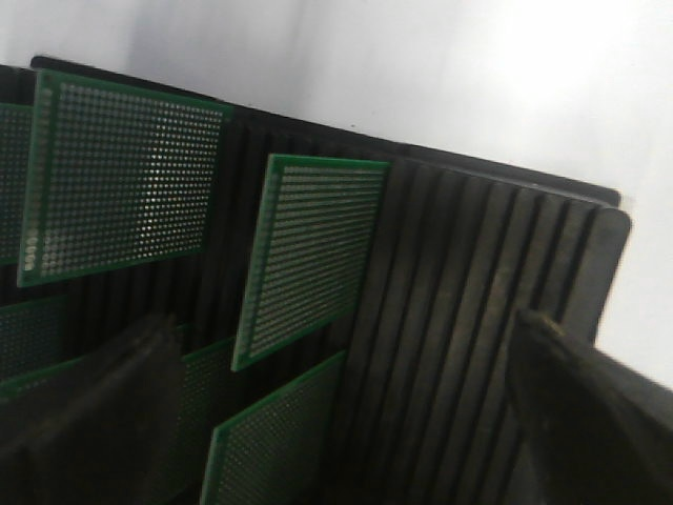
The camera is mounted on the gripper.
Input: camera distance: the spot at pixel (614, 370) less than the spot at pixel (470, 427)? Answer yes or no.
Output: Yes
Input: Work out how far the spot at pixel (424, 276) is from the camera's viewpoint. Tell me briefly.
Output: Looks like 204 millimeters.
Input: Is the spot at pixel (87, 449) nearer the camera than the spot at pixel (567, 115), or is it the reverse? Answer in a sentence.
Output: The spot at pixel (87, 449) is closer to the camera.
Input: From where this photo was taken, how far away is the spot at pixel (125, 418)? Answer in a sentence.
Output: It's 83 millimeters away.
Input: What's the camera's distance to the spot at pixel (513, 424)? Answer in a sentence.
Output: The camera is 205 millimeters from the spot at pixel (513, 424).
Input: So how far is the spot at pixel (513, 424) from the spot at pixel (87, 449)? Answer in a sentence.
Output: It comes to 174 millimeters.
